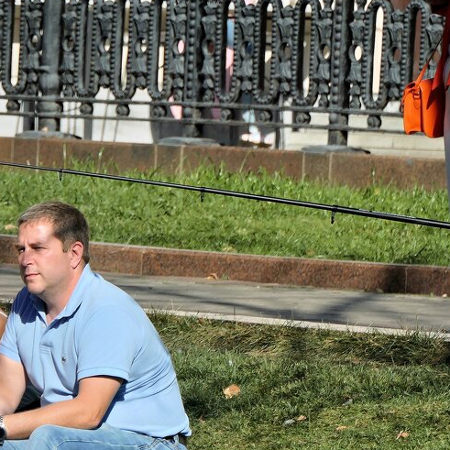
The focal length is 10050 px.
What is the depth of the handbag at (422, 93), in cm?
3190.0
